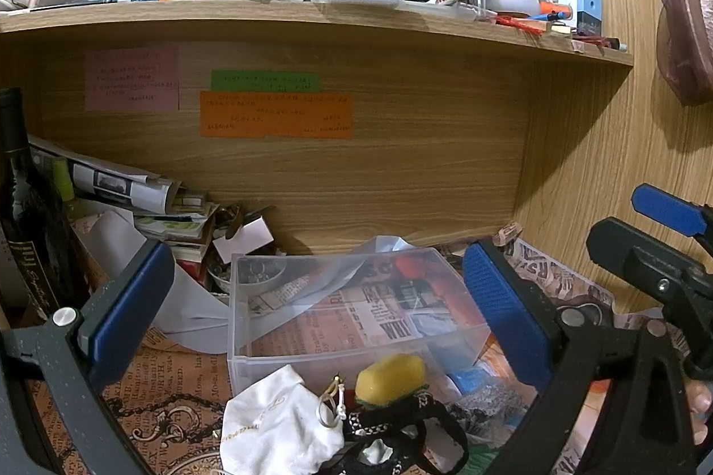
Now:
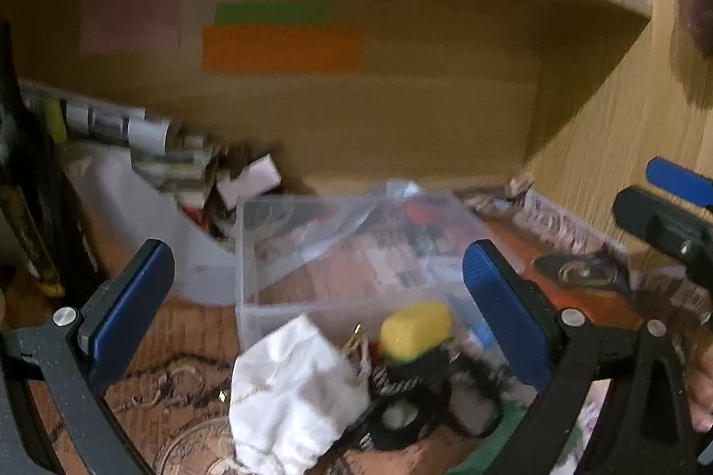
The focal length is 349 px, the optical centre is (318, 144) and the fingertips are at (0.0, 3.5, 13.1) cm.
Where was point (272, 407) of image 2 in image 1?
[257, 443]
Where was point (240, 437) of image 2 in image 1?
[229, 469]
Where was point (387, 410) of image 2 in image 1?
[364, 449]
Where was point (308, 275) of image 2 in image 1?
[298, 327]
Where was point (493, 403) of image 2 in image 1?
[462, 447]
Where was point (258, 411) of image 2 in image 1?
[246, 446]
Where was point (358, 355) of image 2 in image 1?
[335, 402]
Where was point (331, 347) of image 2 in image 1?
[311, 395]
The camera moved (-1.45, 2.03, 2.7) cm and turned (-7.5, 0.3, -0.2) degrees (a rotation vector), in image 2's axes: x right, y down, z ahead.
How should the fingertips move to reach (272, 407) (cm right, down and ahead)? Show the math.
In image 1: (257, 443)
Lens distortion: too large to triangulate
Estimated depth ~ 16.6 cm
Right of the camera ~ -2.8 cm
Down from the camera ~ 16.0 cm
Offset = (right, down, depth) - fingertips = (-2.8, 16.0, 16.6) - (0.0, 3.5, 13.1) = (-2.8, 12.5, 3.5) cm
Between the fingers? no
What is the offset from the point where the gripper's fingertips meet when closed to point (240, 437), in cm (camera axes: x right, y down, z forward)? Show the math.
In image 1: (229, 469)
Lens distortion: too large to triangulate
Estimated depth ~ 15.7 cm
Right of the camera ~ -4.9 cm
Down from the camera ~ 18.4 cm
Offset = (right, down, depth) - fingertips = (-4.9, 18.4, 15.7) - (0.0, 3.5, 13.1) = (-4.9, 14.9, 2.6) cm
Between the fingers? no
